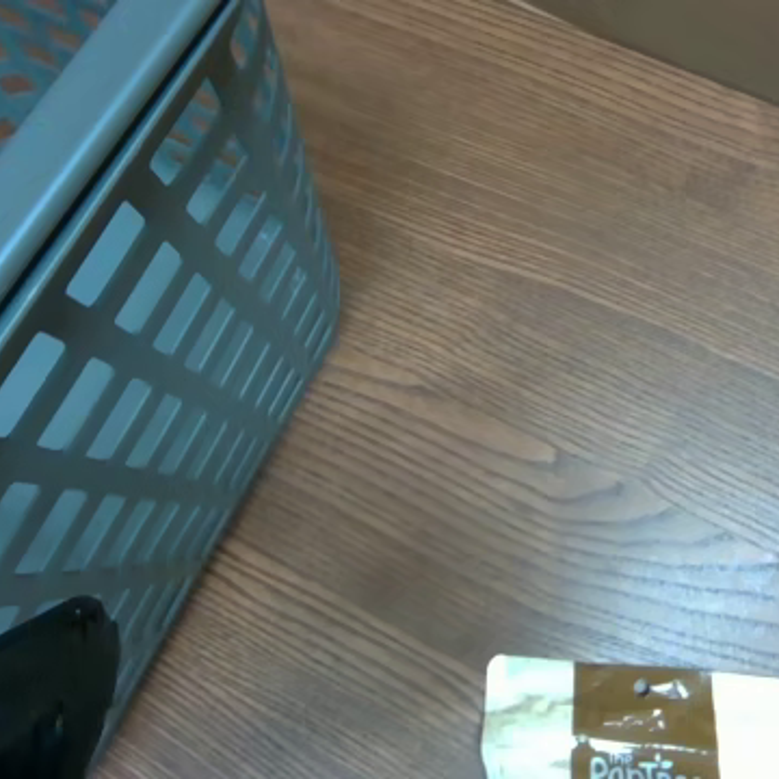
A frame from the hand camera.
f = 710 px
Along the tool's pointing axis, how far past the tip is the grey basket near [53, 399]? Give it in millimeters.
77

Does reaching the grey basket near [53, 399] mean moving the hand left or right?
left

